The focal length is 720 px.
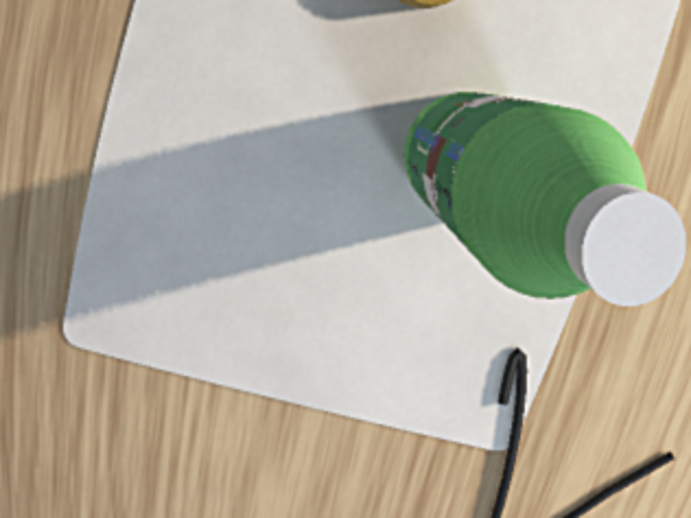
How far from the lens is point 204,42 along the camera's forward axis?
1.115ft

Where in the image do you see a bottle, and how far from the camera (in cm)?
[543,199], 20.0 cm

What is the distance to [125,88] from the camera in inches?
13.49

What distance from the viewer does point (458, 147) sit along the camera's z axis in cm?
25.2

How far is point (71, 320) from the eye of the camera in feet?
1.218

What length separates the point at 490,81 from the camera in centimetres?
35.3

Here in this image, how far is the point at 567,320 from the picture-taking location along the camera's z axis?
0.391m

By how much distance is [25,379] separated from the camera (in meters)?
0.380

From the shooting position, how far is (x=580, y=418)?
1.338ft
